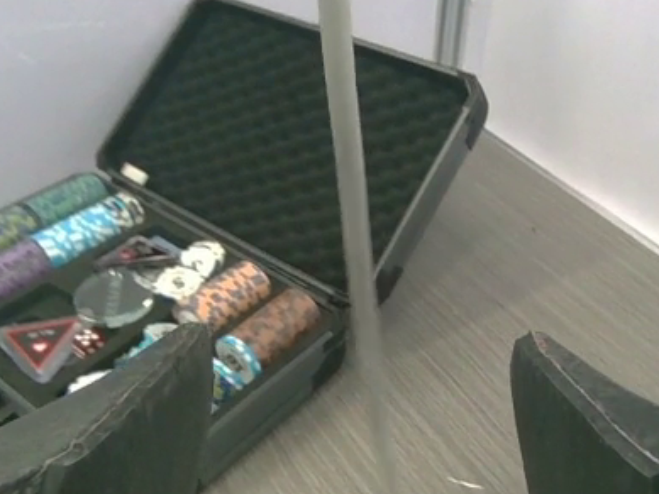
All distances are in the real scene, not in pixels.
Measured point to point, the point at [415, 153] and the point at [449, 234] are 152 mm apart.
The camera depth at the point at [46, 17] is 702 mm.
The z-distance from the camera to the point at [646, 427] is 90 mm.
